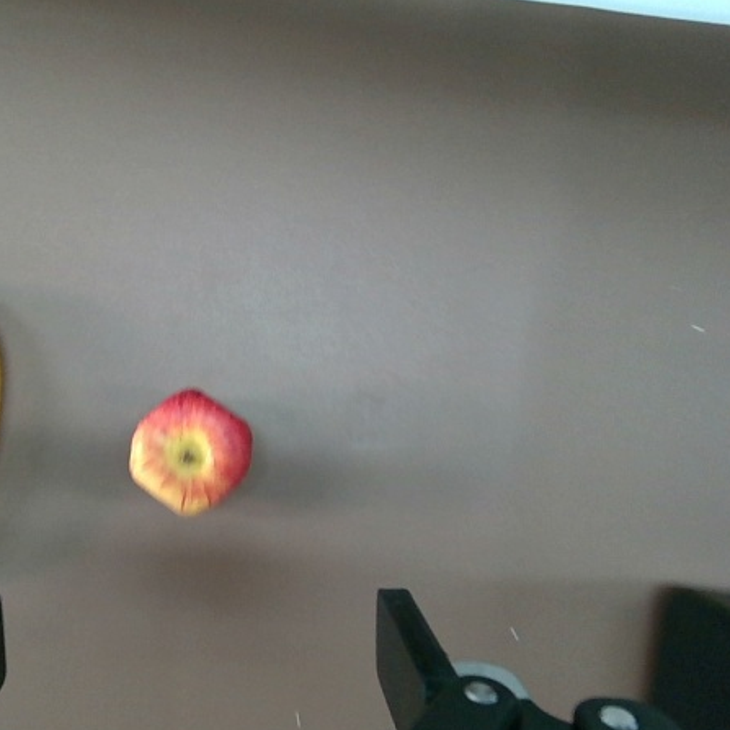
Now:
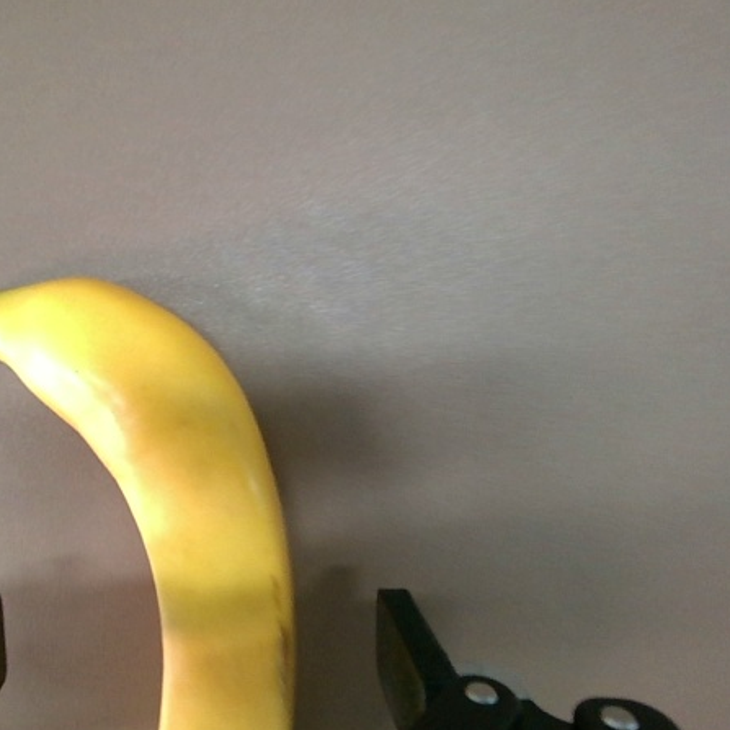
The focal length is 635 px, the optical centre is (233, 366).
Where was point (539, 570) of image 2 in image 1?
[89, 462]
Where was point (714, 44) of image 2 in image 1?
[216, 282]
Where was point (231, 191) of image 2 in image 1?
[20, 272]
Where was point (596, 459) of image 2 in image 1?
[124, 425]
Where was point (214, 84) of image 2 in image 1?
[28, 228]
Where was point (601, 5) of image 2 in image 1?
[181, 252]
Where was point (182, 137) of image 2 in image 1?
[8, 244]
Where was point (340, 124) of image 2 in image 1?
[70, 261]
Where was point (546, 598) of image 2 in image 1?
[88, 474]
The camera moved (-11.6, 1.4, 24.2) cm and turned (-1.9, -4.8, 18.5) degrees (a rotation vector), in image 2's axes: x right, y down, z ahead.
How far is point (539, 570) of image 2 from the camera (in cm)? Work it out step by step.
Match in image 1: (89, 462)
Lens distortion: small
Without the rotation = (89, 462) rotated by (1.9, 4.8, -18.5) degrees = (177, 471)
Shift in x = 177 − 539 = -362 px
Pixels from centre = 177 − 233 = -56 px
Depth = (focal length × move right − pixels from centre × move ahead) / shift = (635 × (-11.6) − (-56) × 24.2) / (-362) = (-7366 − (-1355.2)) / (-362) = -6010.8 / (-362) = 16.6 cm
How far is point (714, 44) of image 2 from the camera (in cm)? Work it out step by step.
Match in image 1: (216, 282)
Lens distortion: small
Without the rotation = (216, 282) rotated by (1.9, 4.8, -18.5) degrees = (239, 262)
Shift in x = 239 − 714 = -475 px
Pixels from centre = 239 − 233 = 6 px
Depth = (focal length × move right − pixels from centre × move ahead) / shift = (635 × (-11.6) − 6 × 24.2) / (-475) = (-7366 − 145.2) / (-475) = -7511.2 / (-475) = 15.8 cm
